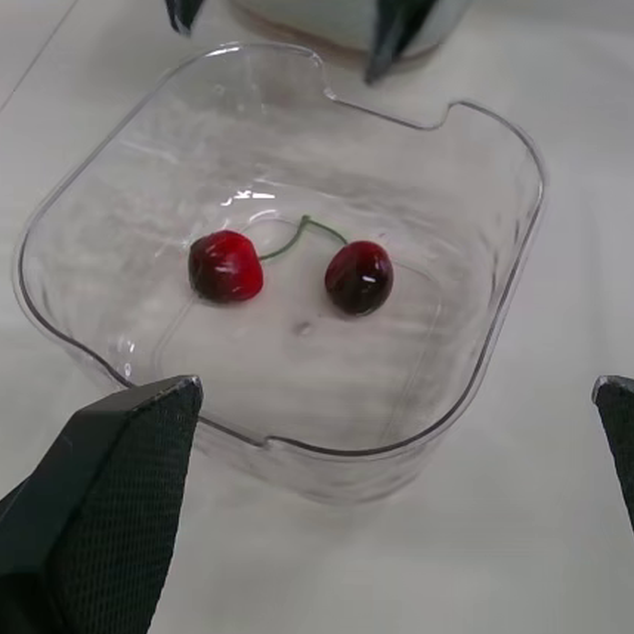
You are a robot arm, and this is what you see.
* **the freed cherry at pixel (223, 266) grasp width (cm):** 3.0
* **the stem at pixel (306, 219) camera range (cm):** 28.3
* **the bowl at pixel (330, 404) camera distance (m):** 0.237
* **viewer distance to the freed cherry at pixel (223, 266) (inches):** 9.4
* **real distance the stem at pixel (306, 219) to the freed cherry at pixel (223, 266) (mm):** 60
